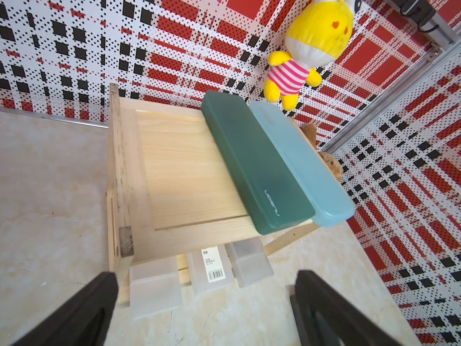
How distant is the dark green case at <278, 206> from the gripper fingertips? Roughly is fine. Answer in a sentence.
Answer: The gap is 130 mm.
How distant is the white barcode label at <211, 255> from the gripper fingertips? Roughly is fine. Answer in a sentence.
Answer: The gap is 266 mm.
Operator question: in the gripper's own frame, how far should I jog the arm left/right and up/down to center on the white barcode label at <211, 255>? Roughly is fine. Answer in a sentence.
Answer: Shift 11 mm to the right and 193 mm down.
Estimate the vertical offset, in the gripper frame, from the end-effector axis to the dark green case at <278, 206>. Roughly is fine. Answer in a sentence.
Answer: The gripper's vertical error to the dark green case at <278, 206>, expressed in its own frame, is 33 mm down.
